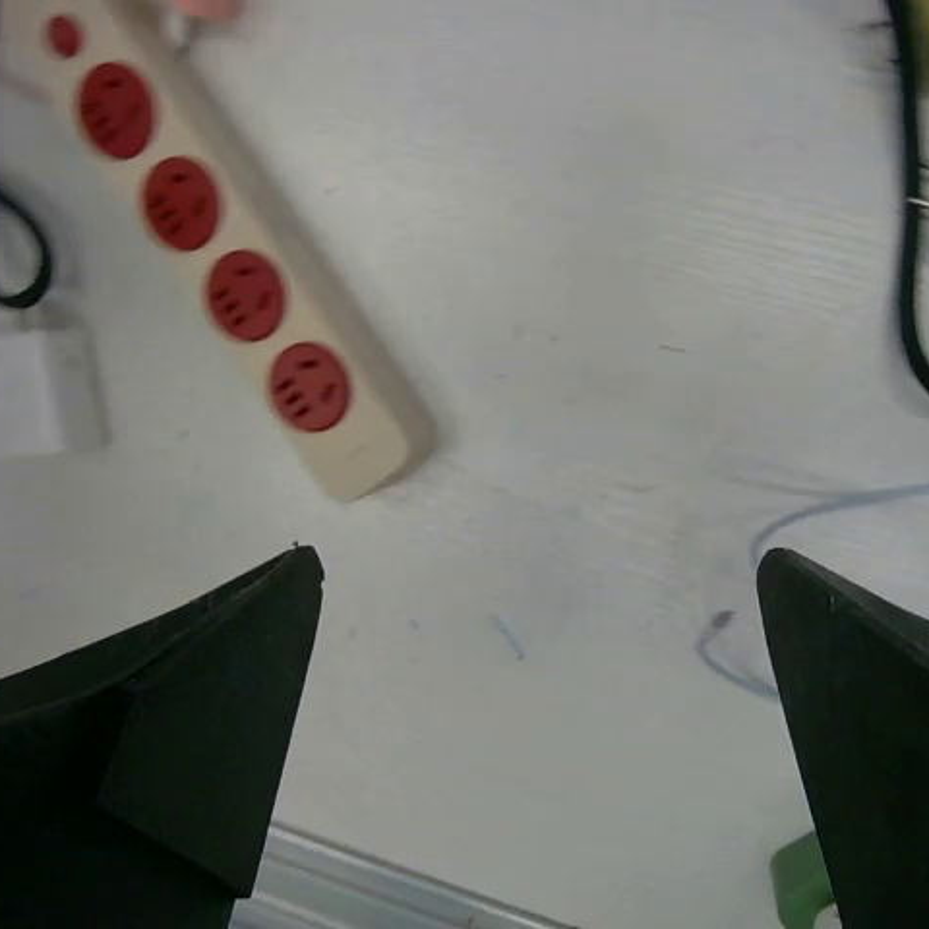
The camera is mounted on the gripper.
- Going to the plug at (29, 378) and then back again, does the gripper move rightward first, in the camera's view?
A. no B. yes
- A
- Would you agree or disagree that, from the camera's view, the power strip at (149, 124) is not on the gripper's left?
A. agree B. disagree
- B
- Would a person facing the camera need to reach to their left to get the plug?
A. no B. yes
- A
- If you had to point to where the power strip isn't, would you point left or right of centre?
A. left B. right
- B
